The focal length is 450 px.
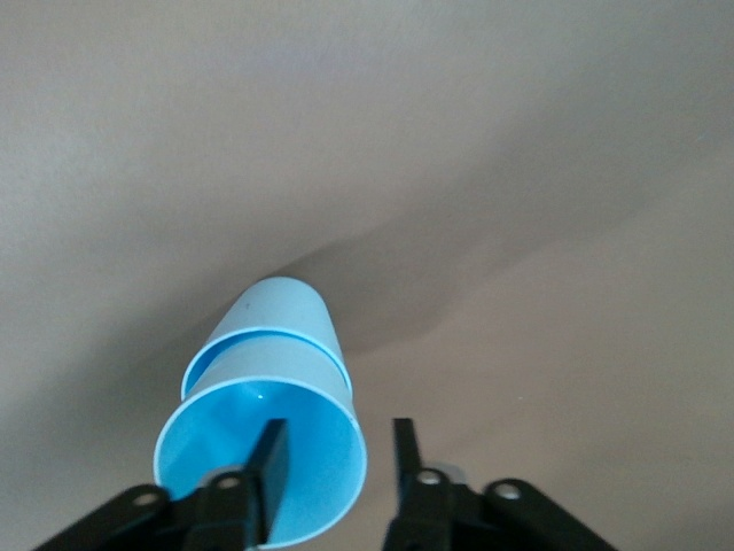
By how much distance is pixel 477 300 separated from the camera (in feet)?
0.944

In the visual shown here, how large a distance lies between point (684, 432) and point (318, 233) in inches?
13.14

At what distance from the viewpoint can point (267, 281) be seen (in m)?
0.260

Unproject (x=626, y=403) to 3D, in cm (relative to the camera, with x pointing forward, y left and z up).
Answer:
(33.6, -19.6, -9.6)

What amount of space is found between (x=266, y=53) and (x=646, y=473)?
0.423 meters

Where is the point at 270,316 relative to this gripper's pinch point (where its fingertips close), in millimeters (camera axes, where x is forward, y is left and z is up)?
(31, 33, 43)

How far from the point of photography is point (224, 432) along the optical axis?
205 millimetres

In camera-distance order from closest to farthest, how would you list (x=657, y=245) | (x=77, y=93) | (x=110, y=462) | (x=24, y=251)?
(x=77, y=93) → (x=24, y=251) → (x=657, y=245) → (x=110, y=462)

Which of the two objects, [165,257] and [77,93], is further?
[165,257]

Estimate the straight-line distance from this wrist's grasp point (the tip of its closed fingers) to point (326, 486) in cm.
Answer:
2.5

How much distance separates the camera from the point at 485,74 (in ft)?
0.765

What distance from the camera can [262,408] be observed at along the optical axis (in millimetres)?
236

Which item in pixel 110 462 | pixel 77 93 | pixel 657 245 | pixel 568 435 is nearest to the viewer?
pixel 77 93

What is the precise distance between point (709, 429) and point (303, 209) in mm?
366

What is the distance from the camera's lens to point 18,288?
0.840 ft

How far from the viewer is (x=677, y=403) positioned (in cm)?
34.1

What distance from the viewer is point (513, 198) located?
0.263 meters

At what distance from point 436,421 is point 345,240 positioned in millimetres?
155

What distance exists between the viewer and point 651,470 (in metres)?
0.368

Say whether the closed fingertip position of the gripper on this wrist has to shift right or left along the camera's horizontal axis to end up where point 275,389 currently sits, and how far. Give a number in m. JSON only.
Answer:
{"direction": "left", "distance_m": 0.041}

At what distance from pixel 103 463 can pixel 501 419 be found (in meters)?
0.289

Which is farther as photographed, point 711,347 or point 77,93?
point 711,347

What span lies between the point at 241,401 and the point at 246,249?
86mm

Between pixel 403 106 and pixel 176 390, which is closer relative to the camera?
pixel 403 106

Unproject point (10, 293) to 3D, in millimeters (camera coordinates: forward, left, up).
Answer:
(257, 210, -9)

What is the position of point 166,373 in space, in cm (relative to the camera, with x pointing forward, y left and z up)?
(28.8, 13.2, -6.3)

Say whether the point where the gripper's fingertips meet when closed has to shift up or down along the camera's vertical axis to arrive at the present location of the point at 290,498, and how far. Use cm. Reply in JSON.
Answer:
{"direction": "down", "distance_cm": 2.9}
